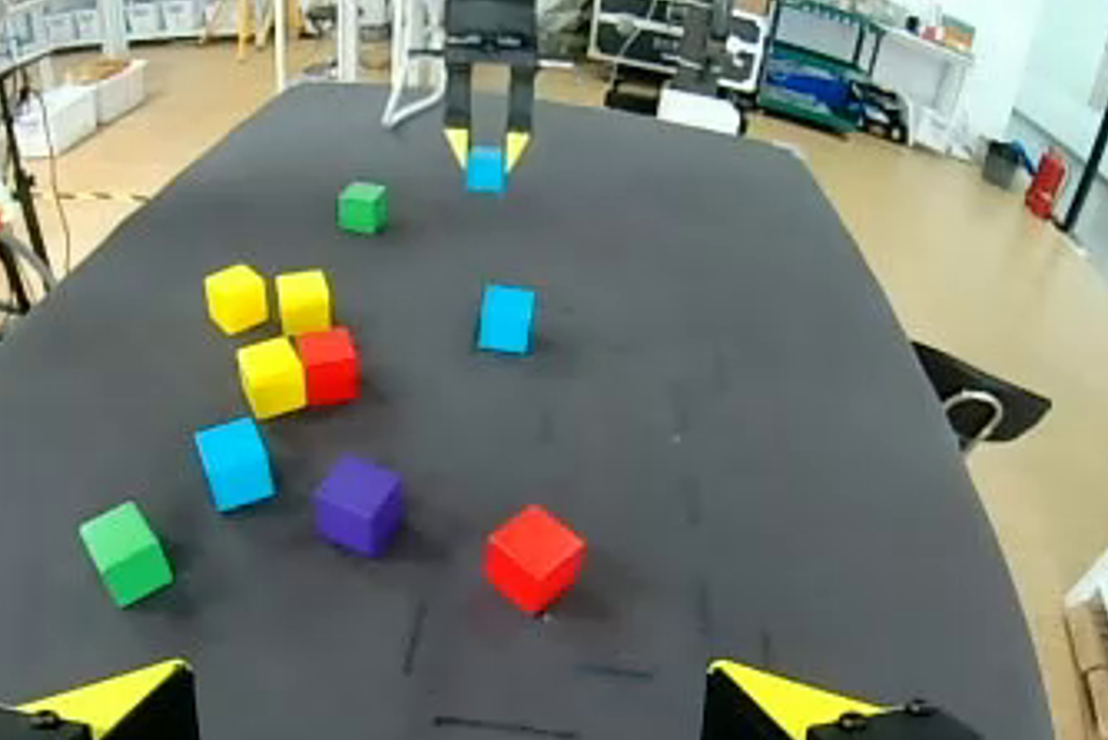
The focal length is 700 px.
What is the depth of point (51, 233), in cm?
212.7
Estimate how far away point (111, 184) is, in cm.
240.9
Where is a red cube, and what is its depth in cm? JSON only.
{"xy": [532, 559], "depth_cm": 29.0}
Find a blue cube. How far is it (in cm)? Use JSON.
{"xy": [230, 449], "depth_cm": 32.1}
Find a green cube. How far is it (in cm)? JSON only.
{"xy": [127, 552], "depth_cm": 27.0}
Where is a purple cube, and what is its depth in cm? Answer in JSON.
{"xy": [363, 499], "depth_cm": 30.5}
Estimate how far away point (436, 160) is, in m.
0.661
